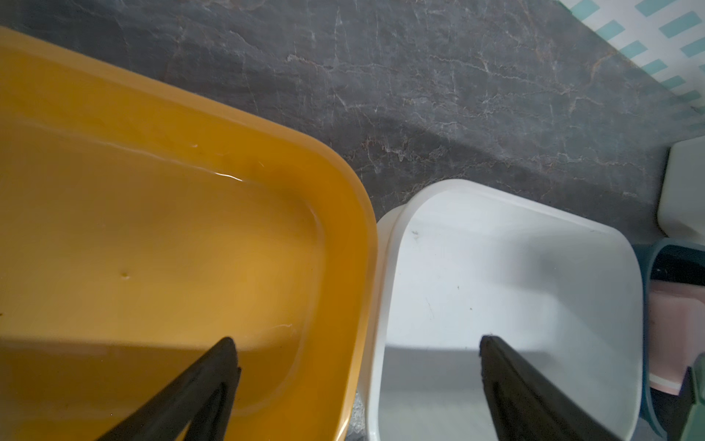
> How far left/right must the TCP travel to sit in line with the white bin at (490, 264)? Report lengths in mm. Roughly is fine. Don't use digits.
right one hundred twenty-seven millimetres
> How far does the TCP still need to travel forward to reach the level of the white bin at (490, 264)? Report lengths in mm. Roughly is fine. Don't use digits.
one hundred twenty-five millimetres
